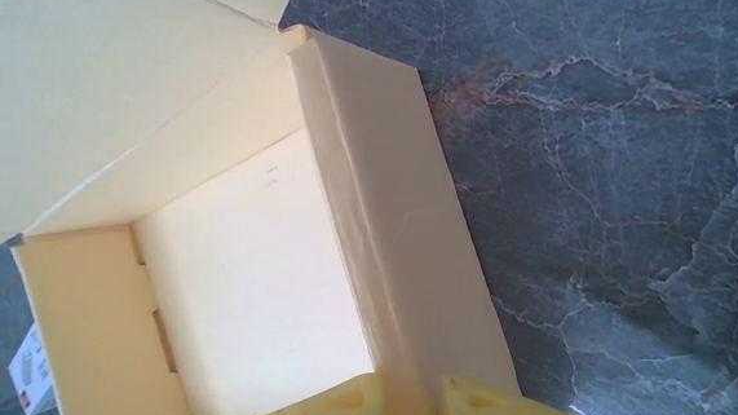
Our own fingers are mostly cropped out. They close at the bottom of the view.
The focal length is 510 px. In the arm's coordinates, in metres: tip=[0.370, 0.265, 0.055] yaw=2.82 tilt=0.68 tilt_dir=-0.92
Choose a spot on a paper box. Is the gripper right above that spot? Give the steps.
Paper box: pixel (230, 202)
Going straight down, the gripper lands at: (420, 397)
Gap right in the picture ≈ -0.096 m
Gap up in the picture ≈ 0.030 m
Picture right, in the arm's axes = (cos(yaw), sin(yaw)) = (cos(2.82), sin(2.82)) = (-0.949, 0.316)
Picture up, in the arm's axes = (-sin(yaw), cos(yaw)) = (-0.316, -0.949)
Move = gap right × picture right + gap up × picture up = -0.096 × (-0.949, 0.316) + 0.030 × (-0.316, -0.949) = (0.082, -0.059) m
Goal = tip + move = (0.370, 0.265) + (0.082, -0.059) = (0.452, 0.206) m
Distance to move = √(0.082² + (-0.059)²) = 0.101 m
Lined up (within 0.02 m)? 0.101 ≥ 0.02, so no
